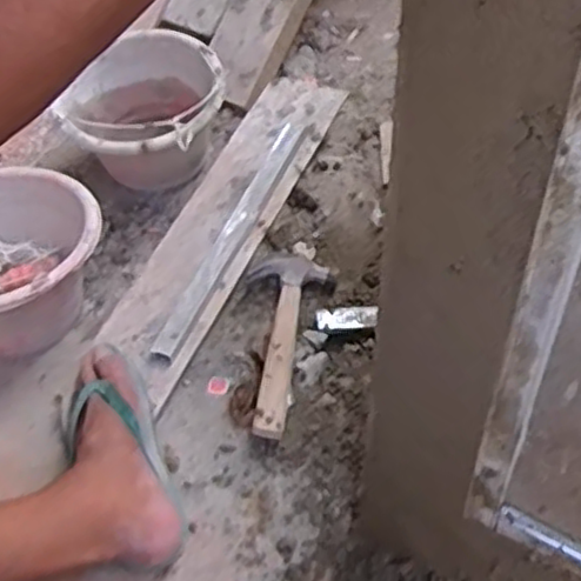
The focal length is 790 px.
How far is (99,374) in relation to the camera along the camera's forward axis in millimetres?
931

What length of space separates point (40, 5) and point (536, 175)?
0.318 metres

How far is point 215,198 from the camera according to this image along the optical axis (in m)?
1.151

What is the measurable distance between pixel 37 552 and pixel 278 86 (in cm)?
79.5

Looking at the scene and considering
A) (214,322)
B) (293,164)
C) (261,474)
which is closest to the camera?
(261,474)

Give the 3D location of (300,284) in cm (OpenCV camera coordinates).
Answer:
(1.4, -0.9, 104.8)

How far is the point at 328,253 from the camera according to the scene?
43.09 inches

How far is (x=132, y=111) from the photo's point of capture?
49.85 inches

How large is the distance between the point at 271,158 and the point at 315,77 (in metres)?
0.273

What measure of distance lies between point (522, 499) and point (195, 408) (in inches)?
17.34

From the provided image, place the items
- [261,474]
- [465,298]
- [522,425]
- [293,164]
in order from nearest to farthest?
[465,298], [522,425], [261,474], [293,164]

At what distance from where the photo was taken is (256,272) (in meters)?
1.069

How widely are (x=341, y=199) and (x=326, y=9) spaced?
0.607 meters

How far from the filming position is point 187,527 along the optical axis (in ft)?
2.921

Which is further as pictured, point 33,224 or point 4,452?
point 33,224

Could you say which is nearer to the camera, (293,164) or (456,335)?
(456,335)

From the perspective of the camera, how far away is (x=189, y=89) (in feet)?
4.168

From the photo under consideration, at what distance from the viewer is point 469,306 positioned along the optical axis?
1.868ft

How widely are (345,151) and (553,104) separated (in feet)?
2.667

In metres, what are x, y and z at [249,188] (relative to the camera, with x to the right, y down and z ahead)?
(-0.059, -0.148, 1.140)

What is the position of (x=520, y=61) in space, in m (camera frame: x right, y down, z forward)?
(0.127, -0.126, 0.424)

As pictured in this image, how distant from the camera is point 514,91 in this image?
0.439 metres

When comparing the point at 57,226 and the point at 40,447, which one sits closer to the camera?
the point at 40,447
